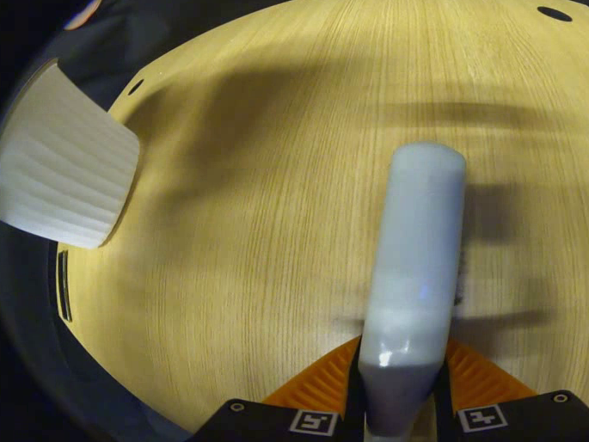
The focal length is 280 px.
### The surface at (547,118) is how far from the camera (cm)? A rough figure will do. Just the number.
13

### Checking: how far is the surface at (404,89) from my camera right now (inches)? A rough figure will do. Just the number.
7

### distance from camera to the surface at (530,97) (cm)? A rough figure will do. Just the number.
14

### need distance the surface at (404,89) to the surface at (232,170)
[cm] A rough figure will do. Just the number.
16

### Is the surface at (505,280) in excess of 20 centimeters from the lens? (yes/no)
no

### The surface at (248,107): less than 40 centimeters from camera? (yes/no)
yes

